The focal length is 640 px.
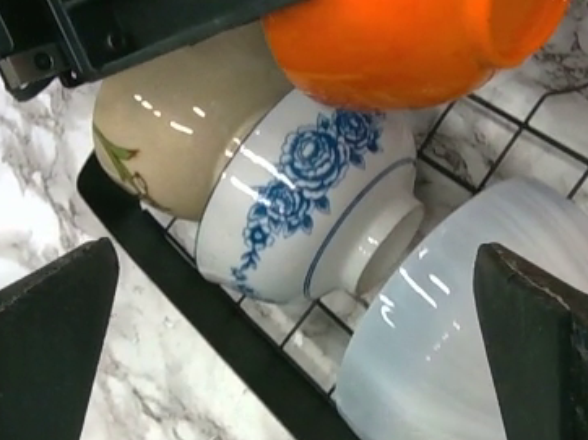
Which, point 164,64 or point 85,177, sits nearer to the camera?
point 164,64

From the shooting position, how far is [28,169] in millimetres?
511

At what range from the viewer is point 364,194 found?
0.244 metres

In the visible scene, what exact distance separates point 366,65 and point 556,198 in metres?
0.084

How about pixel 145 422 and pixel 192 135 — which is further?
pixel 145 422

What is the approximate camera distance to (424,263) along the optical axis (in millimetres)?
194

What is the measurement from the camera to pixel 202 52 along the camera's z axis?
0.275 metres

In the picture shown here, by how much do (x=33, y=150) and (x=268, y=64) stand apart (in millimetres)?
303

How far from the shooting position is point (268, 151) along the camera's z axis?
0.235 metres

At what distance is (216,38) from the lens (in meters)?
0.278

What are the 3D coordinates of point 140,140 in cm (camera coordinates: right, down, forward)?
(-6.7, -3.5, 28.1)

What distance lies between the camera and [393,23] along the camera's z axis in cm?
16.6

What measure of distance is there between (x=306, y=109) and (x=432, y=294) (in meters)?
0.088

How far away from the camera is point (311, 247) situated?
244 millimetres

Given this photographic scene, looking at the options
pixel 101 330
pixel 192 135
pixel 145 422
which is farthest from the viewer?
pixel 145 422

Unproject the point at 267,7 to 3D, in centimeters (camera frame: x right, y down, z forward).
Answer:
(-0.7, -5.7, 16.8)

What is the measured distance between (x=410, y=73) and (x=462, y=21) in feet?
0.072

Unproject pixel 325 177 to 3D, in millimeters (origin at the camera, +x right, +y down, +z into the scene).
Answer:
(12, -16, 236)

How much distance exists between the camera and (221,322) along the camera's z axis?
12.80 inches

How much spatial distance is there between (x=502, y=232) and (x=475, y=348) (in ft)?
0.118

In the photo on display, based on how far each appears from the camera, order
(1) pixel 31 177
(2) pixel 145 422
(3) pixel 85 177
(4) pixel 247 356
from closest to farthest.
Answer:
(4) pixel 247 356
(3) pixel 85 177
(2) pixel 145 422
(1) pixel 31 177

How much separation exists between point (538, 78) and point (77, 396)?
0.262 m

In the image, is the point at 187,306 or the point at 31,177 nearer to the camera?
the point at 187,306
